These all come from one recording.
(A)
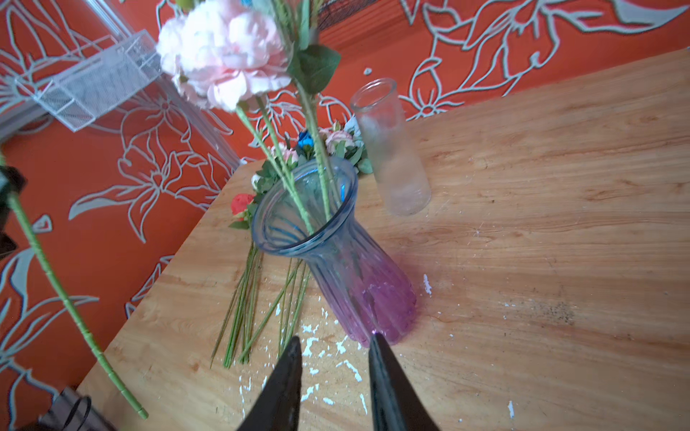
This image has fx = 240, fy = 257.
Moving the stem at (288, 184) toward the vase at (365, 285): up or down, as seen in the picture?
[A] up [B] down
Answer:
[B] down
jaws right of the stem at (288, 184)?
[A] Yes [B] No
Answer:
[A] Yes
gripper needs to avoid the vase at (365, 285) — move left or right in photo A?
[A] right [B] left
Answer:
[B] left
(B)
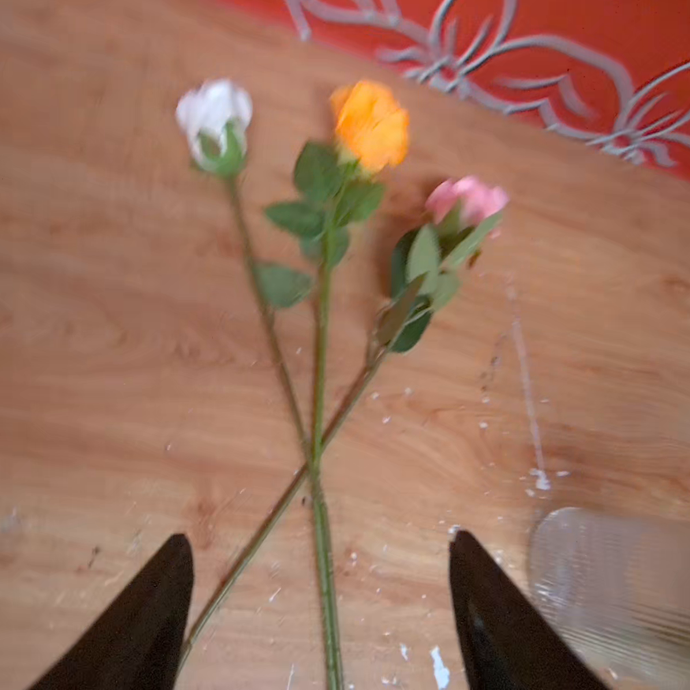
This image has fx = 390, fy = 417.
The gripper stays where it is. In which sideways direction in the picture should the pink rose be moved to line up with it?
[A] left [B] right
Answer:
[A] left
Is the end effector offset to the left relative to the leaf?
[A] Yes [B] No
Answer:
[B] No
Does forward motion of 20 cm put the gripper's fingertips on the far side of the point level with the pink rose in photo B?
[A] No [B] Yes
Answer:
[A] No
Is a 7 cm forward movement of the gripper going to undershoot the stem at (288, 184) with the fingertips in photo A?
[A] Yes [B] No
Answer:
[A] Yes
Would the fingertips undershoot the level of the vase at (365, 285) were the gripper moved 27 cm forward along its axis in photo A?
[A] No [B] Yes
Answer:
[A] No
